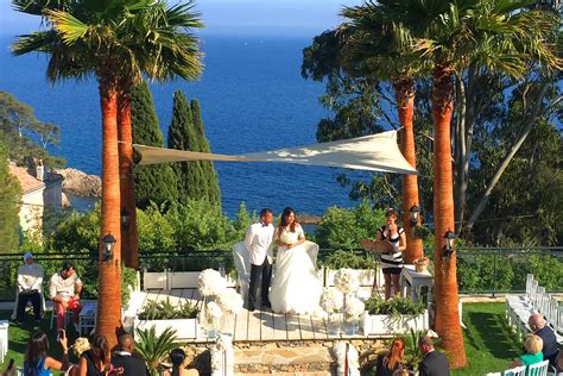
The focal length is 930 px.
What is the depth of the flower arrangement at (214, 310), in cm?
1190.6
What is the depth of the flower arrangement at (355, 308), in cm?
1203.9
